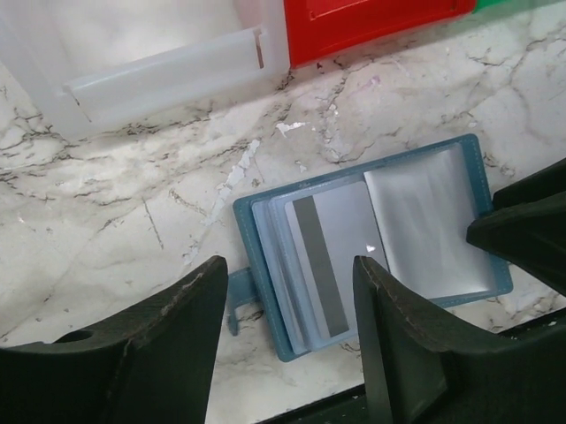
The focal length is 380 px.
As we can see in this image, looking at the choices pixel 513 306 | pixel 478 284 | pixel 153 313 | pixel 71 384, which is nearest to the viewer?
pixel 71 384

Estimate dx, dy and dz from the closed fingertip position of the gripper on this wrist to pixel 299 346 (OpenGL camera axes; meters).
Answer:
(0.007, -0.062, -0.083)

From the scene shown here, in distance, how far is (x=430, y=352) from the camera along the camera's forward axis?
5.9cm

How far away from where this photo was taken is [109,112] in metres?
0.193

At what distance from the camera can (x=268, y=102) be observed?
0.779 feet

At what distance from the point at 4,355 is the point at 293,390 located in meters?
0.227

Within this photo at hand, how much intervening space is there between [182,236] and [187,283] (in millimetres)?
124

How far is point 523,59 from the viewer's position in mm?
264

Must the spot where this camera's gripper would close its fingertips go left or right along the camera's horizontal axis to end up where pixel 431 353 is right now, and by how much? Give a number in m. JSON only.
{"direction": "right", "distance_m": 0.020}

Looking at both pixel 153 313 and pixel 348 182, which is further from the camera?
pixel 348 182

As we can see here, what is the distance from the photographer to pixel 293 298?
9.16 inches

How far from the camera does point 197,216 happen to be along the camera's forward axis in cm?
23.3

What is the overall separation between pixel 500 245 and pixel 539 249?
2.0cm

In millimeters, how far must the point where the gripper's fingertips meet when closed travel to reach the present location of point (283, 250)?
82

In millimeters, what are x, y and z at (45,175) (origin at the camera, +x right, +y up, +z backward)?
(-131, 20, -220)

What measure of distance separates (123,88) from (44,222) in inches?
3.61

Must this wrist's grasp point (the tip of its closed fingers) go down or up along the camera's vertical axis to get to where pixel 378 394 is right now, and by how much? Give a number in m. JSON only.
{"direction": "down", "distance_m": 0.028}

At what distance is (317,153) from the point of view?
0.243 meters

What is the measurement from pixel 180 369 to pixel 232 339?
150 millimetres

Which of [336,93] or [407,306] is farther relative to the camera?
[336,93]

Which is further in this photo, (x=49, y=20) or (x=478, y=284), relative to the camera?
(x=478, y=284)

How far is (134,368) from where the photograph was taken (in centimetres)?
6.9

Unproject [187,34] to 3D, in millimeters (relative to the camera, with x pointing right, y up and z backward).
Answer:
(-55, 104, -228)

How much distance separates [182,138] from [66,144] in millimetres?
62

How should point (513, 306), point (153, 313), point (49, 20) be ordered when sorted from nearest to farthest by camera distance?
point (153, 313) < point (49, 20) < point (513, 306)

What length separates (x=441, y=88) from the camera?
255mm

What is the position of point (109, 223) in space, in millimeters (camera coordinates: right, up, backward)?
(-99, -7, -226)
